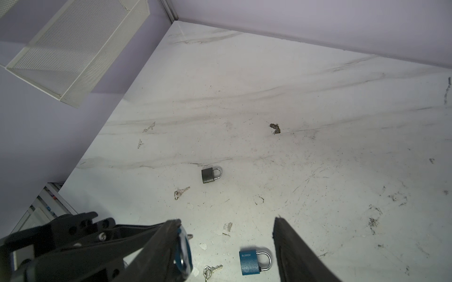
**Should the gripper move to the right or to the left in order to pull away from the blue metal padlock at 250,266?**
left

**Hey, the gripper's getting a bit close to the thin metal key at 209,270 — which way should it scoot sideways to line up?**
left

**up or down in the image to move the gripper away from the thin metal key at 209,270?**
up

